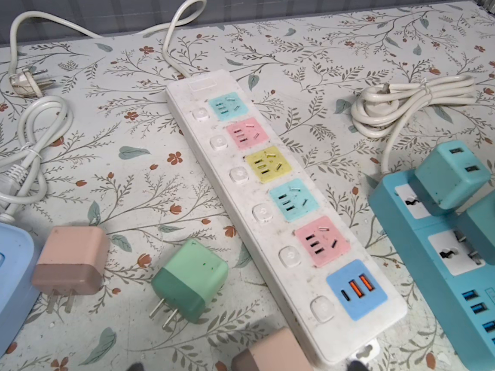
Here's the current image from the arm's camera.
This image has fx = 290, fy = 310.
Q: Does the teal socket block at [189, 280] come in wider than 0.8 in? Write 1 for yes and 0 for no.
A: 1
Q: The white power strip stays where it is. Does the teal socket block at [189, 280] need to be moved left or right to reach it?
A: Right
